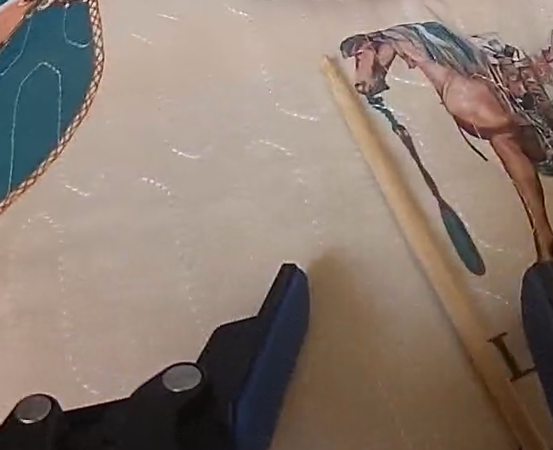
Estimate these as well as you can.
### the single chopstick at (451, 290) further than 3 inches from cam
yes

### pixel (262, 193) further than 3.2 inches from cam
yes

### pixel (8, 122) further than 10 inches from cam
no

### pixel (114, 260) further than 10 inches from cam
no

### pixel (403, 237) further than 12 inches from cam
no

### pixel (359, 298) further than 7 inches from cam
no

